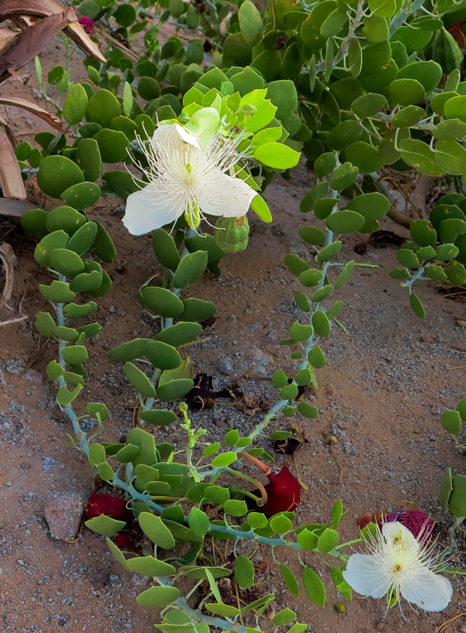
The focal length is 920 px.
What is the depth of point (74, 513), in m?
0.45
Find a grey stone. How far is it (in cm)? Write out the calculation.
Position in the image: (63, 514)
Edge pixels: (62, 539), (64, 492)
Apparent size = sqrt((64 - 62)^2 + (539 - 492)^2) = 47 px
Physical size ≈ 2.3 cm
Depth = focal length * physical size / apparent size = 920 * 2.3 / 47 = 45.0 cm
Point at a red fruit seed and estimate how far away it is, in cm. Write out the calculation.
Position in the image: (281, 493)
Edge pixels: (269, 518), (289, 471)
Apparent size = sqrt((289 - 269)^2 + (518 - 471)^2) = 51 px
Physical size ≈ 2.5 cm
Depth = focal length * physical size / apparent size = 920 * 2.5 / 51 = 45.1 cm
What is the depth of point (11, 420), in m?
0.48
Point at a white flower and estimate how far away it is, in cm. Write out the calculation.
Position in the image: (186, 181)
Edge pixels: (126, 202), (243, 154)
Apparent size = sqrt((243 - 126)^2 + (202 - 154)^2) = 126 px
Physical size ≈ 5.4 cm
Depth = focal length * physical size / apparent size = 920 * 5.4 / 126 = 39.4 cm
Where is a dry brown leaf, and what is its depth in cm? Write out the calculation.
Position in the image: (68, 30)
Edge pixels: (0, 7), (106, 59)
Apparent size = sqrt((106 - 0)^2 + (59 - 7)^2) = 118 px
Physical size ≈ 6.9 cm
Depth = focal length * physical size / apparent size = 920 * 6.9 / 118 = 53.8 cm
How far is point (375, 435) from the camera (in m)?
0.52
